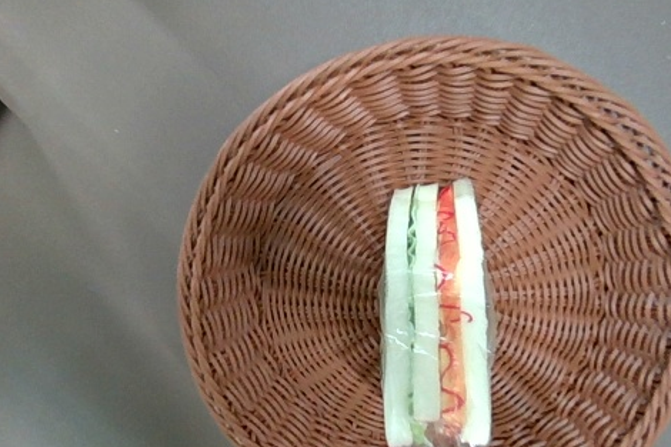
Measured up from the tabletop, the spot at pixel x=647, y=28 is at 0.0 centimetres.
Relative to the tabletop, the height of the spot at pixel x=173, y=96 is 0.0 centimetres.
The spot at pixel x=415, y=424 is 12.8 centimetres above the tabletop.
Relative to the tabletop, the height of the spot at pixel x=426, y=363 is 11.0 centimetres.
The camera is 35.7 centimetres above the tabletop.
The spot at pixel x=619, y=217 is 3.0 centimetres above the tabletop.
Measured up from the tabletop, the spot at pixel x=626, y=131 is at 5.3 centimetres.
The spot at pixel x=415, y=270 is 7.4 centimetres above the tabletop.
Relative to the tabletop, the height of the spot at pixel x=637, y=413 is 5.2 centimetres.
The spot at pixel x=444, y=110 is 1.7 centimetres above the tabletop.
